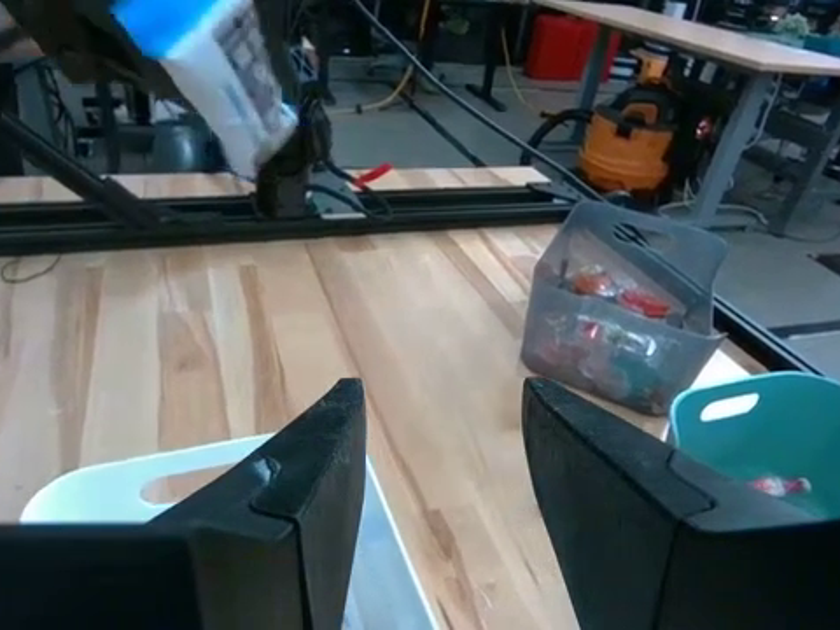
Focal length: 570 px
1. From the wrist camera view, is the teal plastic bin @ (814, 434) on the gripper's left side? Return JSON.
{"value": false}
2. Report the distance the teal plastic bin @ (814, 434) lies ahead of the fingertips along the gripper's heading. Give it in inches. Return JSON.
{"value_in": 8}
